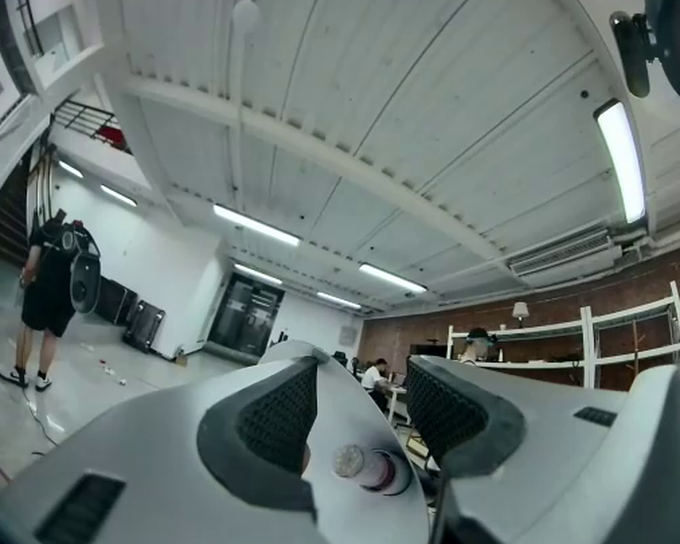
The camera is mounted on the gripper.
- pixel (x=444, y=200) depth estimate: 1.9 meters.
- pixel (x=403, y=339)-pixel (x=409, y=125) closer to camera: Pixel (x=409, y=125).
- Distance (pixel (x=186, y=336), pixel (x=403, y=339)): 5.1 meters.
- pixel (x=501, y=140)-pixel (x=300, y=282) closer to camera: Pixel (x=501, y=140).
